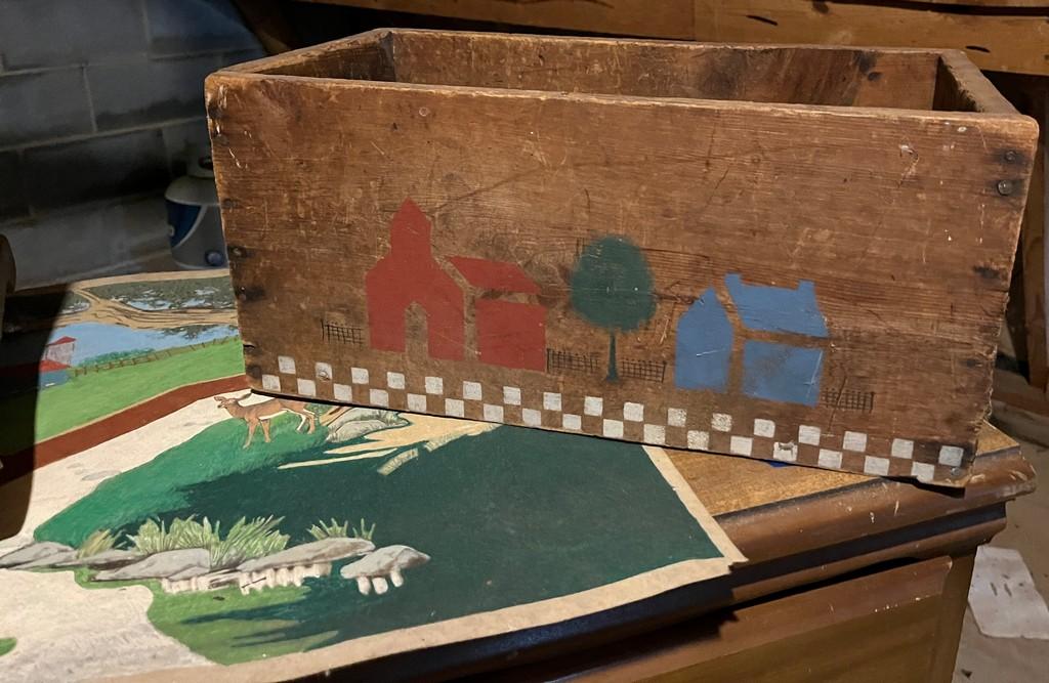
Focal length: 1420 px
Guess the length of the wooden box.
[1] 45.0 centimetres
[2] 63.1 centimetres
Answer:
[1] 45.0 centimetres
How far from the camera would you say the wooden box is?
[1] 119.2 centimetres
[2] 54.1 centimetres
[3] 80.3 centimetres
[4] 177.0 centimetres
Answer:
[3] 80.3 centimetres
